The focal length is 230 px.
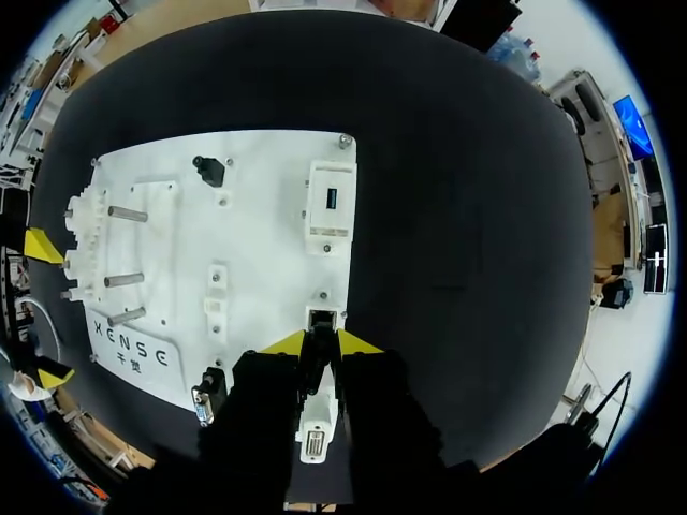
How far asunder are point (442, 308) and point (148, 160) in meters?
0.290

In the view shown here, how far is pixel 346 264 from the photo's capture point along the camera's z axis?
15.4 cm

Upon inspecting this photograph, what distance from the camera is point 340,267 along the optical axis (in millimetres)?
154

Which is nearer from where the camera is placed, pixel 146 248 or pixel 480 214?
pixel 146 248

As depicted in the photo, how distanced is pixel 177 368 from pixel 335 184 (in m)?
0.200

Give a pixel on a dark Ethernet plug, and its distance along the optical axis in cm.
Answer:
(316, 350), 10.6 cm

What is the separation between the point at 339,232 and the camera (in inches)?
5.28

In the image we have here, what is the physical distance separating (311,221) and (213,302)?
0.309 feet

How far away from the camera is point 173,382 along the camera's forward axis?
0.477ft

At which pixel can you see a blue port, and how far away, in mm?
(330,201), 134 mm

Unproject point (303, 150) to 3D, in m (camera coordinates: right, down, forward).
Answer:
(-0.021, -0.074, 0.154)

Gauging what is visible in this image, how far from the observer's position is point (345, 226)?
0.134 m

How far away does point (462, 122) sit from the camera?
0.545 feet

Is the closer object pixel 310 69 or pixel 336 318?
pixel 336 318

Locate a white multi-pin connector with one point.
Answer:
[316,431]

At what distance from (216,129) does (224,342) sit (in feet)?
0.576

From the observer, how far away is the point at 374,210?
0.162 m

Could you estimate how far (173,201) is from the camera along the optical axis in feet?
0.474

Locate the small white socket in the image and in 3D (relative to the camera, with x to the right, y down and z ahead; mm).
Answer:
[322, 318], at (-6, 41, 137)

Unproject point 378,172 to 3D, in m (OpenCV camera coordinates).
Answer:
(0.035, -0.060, 0.162)
